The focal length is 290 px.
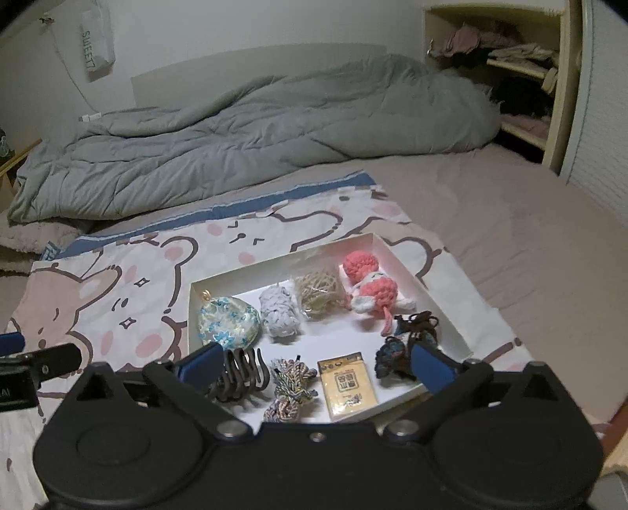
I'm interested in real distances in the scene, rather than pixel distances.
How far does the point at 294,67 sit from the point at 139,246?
102.6 centimetres

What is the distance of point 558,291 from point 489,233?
20.4 centimetres

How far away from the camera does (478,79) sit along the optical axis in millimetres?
986

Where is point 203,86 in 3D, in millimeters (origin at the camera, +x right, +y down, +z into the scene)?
(-506, -805, 1001)

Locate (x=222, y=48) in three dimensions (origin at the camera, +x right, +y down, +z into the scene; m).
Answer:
(-0.418, -0.953, 0.922)

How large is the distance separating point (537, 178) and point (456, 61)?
692mm

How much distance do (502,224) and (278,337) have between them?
1.811 feet

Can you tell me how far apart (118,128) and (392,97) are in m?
1.033

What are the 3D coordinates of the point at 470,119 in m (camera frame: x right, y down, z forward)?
(0.553, -0.565, 0.869)

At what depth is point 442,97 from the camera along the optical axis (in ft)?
2.926

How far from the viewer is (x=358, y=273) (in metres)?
0.435

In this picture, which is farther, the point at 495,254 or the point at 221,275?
the point at 495,254

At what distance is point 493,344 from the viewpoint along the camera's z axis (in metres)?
0.334

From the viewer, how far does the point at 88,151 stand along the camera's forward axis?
701 mm

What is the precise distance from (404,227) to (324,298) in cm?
24.6

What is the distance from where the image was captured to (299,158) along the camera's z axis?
0.818 m

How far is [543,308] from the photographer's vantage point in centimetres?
40.1

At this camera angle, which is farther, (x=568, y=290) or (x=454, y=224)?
(x=454, y=224)

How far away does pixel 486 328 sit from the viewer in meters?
0.353

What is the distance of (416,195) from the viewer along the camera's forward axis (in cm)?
68.8

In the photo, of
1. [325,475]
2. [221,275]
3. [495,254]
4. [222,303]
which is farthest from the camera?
[495,254]

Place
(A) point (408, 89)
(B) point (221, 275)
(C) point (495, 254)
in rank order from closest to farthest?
(B) point (221, 275) < (C) point (495, 254) < (A) point (408, 89)

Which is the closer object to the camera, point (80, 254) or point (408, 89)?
point (80, 254)
